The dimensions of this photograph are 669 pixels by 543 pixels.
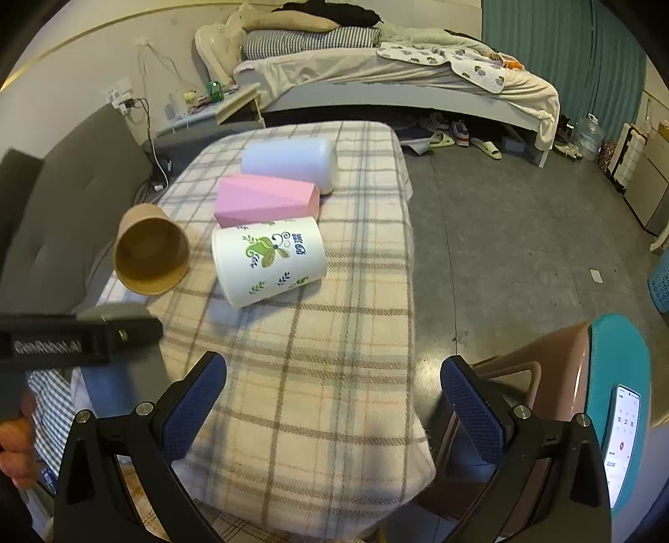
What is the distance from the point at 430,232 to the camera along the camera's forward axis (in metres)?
0.938

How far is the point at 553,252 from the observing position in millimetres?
816

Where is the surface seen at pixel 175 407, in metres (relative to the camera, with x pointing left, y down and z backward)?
(0.052, 0.042, -0.066)

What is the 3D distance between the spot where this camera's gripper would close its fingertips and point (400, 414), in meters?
0.078

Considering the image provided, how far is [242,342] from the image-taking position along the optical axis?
0.667 feet

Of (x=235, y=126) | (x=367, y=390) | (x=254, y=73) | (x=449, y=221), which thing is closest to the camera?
(x=367, y=390)

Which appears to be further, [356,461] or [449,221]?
[449,221]

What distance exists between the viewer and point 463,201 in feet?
3.356

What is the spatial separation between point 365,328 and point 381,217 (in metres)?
0.128

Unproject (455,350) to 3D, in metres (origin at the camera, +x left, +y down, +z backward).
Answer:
(-0.354, 0.202, -0.676)

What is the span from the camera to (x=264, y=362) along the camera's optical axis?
0.192m

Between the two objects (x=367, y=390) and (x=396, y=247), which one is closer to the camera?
(x=367, y=390)

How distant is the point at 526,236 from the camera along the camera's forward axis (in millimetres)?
878

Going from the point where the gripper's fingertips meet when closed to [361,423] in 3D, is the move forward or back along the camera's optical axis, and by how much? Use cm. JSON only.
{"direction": "forward", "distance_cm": 2.9}

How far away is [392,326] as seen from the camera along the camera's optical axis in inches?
7.78

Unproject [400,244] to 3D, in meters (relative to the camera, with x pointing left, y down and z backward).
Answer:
(-0.065, -0.036, -0.245)

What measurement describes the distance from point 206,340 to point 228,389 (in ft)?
0.171

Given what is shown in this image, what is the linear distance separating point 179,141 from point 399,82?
1130 millimetres

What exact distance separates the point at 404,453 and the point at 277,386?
105 millimetres

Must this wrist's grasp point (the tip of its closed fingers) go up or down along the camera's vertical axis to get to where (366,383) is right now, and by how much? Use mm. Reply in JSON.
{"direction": "down", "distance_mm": 37}

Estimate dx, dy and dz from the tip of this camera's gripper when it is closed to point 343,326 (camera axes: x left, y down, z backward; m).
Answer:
(-0.007, -0.001, -0.074)

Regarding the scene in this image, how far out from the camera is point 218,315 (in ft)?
0.726

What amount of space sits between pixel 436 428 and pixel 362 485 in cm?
55.9

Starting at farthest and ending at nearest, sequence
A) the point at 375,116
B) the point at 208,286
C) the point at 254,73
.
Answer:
the point at 375,116
the point at 254,73
the point at 208,286

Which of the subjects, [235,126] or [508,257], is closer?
[235,126]

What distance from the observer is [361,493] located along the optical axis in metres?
0.128

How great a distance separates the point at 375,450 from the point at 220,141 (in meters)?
0.604
